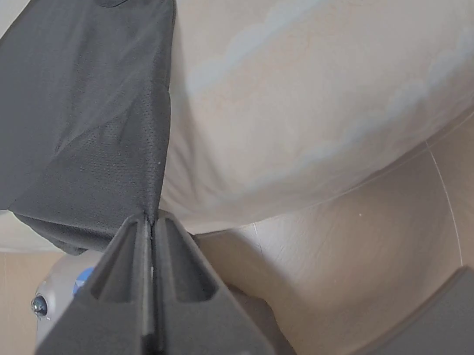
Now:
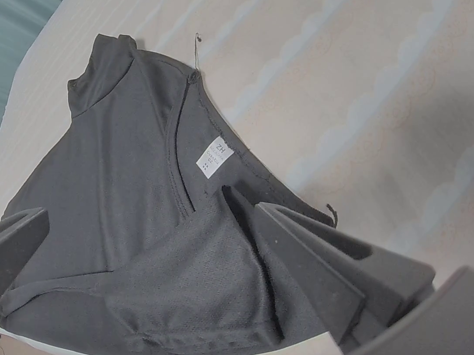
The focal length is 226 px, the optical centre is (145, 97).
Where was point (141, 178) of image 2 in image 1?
[63, 38]
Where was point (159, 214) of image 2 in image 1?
[66, 57]
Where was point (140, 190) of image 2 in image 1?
[60, 46]
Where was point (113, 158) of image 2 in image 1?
[50, 31]
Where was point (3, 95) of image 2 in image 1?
out of view
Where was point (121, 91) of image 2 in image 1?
out of view
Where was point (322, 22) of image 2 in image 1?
out of view
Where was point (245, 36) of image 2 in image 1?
out of view
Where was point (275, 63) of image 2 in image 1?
out of view
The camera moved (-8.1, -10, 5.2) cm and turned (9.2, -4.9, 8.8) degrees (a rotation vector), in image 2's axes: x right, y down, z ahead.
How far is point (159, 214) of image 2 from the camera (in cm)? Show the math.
Same point in image 1: (66, 57)
Lens distortion: too large to triangulate
Depth ≈ 19.6 cm
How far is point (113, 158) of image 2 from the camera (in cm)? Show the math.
Same point in image 1: (50, 31)
Lens distortion: too large to triangulate
Depth ≈ 27.5 cm
